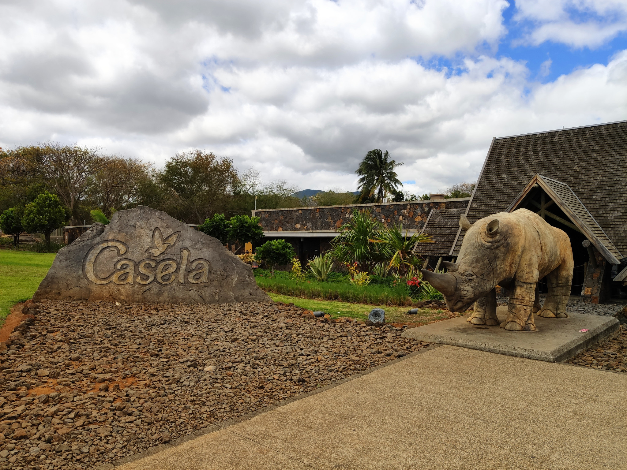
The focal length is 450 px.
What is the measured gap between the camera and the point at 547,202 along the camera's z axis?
1114cm

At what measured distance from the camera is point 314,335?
6.44 meters

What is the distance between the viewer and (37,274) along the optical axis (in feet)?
39.4

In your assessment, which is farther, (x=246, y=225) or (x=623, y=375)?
(x=246, y=225)

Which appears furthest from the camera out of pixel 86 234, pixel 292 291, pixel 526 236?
pixel 292 291

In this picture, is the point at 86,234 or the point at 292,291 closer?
the point at 86,234

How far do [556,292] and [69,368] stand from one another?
717 cm

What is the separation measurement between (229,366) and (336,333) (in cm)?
218

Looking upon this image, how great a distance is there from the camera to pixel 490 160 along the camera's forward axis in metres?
13.0

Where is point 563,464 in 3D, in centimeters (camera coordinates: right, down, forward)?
(161, 148, 287)

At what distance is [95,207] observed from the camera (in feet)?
117

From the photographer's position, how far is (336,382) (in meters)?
4.51

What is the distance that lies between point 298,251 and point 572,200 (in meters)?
11.3

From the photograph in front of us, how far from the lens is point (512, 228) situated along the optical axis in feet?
19.9

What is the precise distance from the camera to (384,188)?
4716 cm

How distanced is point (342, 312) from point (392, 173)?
3991 cm

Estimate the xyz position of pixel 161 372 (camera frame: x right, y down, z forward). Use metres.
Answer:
(-1.56, 1.42, 4.59)

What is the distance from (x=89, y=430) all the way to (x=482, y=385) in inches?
137

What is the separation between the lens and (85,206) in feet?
119

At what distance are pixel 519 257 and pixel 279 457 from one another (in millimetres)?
4539

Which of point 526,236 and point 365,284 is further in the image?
point 365,284

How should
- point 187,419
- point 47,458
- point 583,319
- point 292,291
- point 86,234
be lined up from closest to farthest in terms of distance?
point 47,458, point 187,419, point 583,319, point 86,234, point 292,291

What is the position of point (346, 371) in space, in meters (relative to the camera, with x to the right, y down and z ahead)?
(0.36, 1.50, 4.89)
